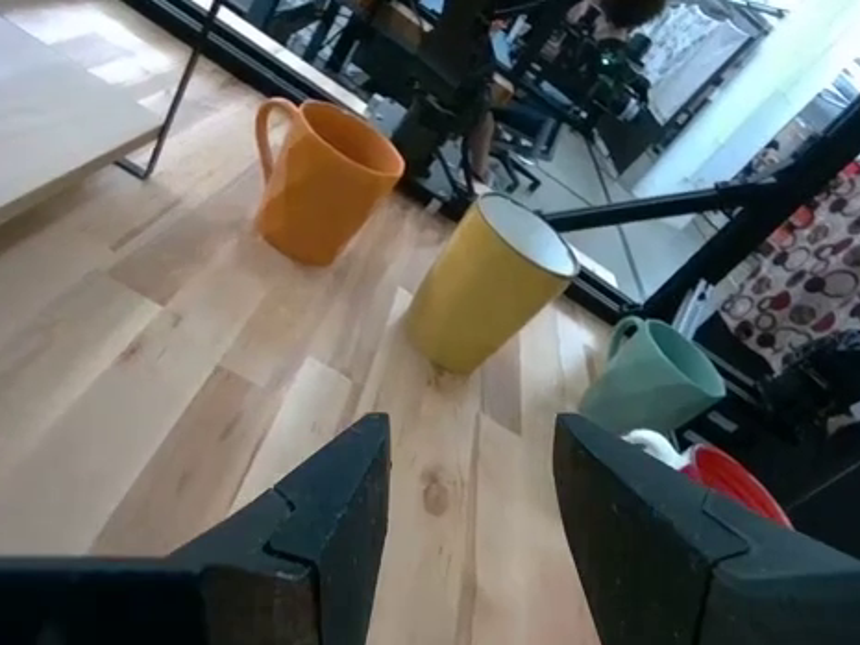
If the orange mug near 337,169 were mistakenly moved to exactly where the green mug near 657,387 is, would it shift to the right or left?
right
If something struck the green mug near 657,387 on its right as seen in the photo, would the green mug near 657,387 move toward the middle or the edge of the frame?
the middle
To tap the orange mug near 337,169 on the edge nearest to the gripper, which edge should the gripper aim for, right or left as seen by the camera?
right
